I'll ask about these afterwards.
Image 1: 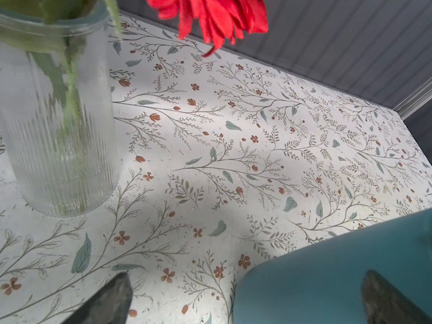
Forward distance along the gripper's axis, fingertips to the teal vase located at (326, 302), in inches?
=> ~1.3 inches.
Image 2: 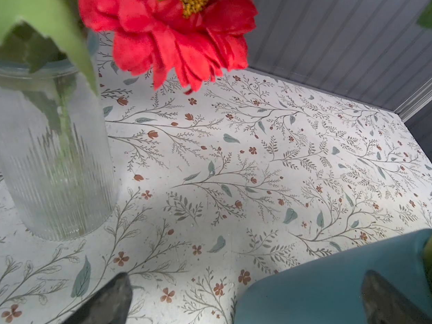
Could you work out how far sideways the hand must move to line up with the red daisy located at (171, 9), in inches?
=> Left 1.0 inches.
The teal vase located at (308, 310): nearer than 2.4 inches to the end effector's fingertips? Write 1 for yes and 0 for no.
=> 0
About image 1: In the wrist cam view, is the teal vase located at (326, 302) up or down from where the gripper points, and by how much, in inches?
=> Down 2.5 inches.
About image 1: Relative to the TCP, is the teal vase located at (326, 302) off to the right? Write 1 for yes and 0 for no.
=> 1
